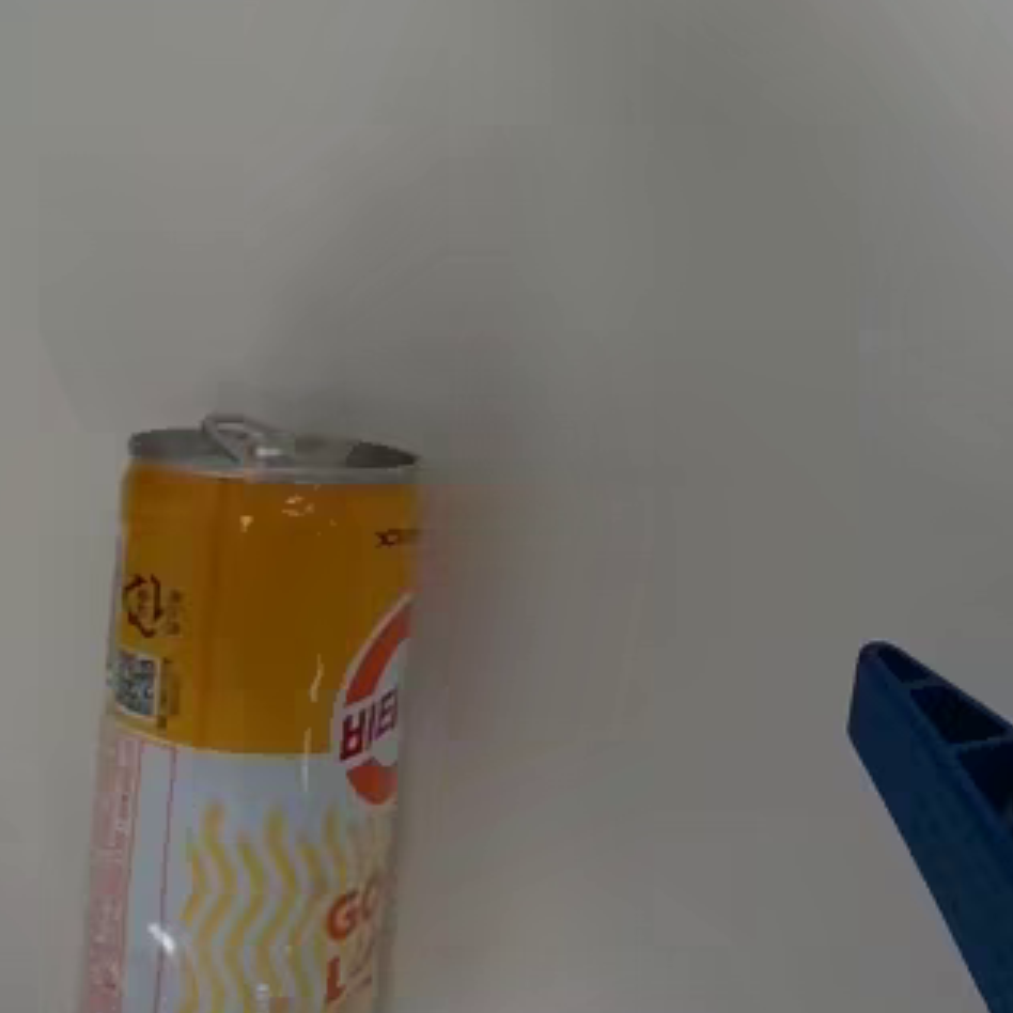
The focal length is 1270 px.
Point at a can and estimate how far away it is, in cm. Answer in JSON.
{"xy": [245, 812], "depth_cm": 20.1}
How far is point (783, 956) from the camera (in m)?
0.209
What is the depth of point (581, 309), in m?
0.227
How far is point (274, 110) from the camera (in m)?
0.259
